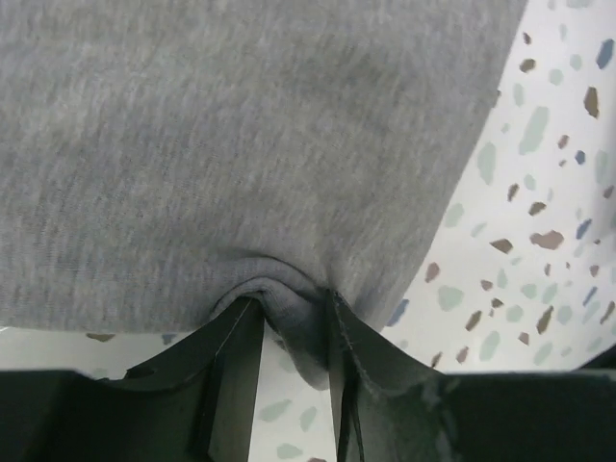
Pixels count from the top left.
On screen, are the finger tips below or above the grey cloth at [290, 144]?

Below.

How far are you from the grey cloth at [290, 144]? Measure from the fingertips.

~58 millimetres.

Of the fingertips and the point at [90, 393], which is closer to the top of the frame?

The fingertips.

